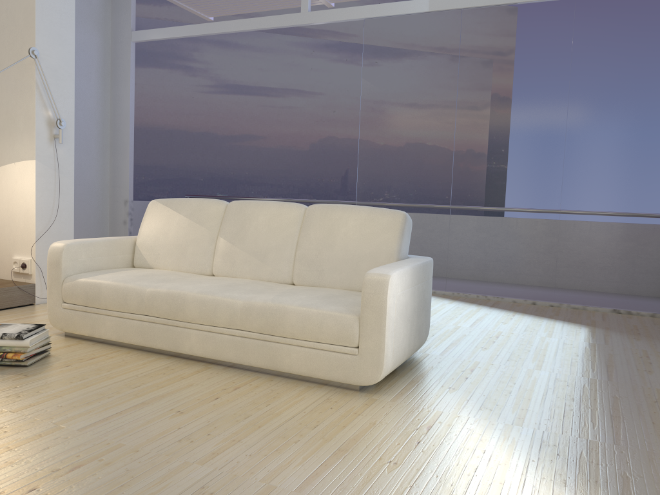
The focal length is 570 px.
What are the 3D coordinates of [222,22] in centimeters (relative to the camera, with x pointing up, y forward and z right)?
(257, 651, -122)

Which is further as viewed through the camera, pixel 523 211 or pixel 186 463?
pixel 523 211

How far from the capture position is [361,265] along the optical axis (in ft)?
10.4

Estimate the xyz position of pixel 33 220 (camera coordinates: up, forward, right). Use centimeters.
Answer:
(20, 428, -222)

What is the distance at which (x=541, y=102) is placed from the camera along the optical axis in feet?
17.0

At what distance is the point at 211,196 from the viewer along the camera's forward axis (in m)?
8.09

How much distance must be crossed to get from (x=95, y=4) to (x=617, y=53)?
584cm

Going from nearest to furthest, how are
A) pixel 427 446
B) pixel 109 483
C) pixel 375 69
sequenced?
1. pixel 109 483
2. pixel 427 446
3. pixel 375 69

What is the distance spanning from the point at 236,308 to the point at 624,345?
8.56 feet

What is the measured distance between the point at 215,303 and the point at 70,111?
2.52 metres

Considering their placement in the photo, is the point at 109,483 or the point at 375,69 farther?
the point at 375,69

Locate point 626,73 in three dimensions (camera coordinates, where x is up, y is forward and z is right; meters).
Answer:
(1.49, 4.88, 2.53)

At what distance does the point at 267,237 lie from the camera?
11.4ft

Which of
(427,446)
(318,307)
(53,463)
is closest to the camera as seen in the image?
(53,463)

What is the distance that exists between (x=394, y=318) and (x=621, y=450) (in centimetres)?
103

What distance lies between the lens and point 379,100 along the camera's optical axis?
581 cm

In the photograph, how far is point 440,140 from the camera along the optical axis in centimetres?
558

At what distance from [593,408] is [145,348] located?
90.4 inches

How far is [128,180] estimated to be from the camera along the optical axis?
284 inches

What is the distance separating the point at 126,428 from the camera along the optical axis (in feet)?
6.96

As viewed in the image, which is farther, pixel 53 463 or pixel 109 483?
pixel 53 463

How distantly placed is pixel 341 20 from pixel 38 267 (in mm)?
3767

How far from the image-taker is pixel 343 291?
123 inches
